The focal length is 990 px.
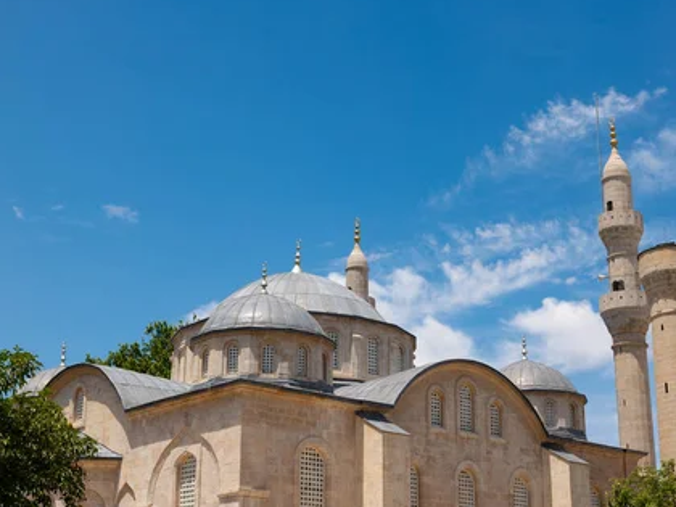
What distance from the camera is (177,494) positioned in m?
21.6

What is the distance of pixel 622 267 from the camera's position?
37911 mm

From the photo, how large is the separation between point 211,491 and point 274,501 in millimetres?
1346

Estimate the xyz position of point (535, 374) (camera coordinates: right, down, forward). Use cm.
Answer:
(638, 391, 3189)

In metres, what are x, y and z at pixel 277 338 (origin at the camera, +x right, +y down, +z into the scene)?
(-1.42, 2.01, 23.35)

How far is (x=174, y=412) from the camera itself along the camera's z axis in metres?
22.3

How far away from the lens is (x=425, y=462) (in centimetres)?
2321

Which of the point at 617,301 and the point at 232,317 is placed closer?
the point at 232,317

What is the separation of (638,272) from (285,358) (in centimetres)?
1926

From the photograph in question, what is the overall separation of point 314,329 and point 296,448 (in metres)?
3.77

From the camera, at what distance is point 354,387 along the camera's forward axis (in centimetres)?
2536

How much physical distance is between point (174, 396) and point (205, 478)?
2.10 metres

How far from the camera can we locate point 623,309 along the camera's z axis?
36878 millimetres

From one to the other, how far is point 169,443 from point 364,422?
14.2ft

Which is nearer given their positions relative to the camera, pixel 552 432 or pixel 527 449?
pixel 527 449

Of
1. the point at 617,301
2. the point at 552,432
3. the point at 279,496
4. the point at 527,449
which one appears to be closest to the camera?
the point at 279,496

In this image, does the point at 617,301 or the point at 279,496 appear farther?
the point at 617,301

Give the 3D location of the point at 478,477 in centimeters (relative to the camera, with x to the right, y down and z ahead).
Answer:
(344, 547, 2410)

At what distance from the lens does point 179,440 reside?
21.9 m

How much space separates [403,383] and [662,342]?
621 inches

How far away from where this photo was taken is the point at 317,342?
23927 millimetres

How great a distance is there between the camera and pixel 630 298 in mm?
36872

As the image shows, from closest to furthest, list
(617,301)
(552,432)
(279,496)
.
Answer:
(279,496) → (552,432) → (617,301)
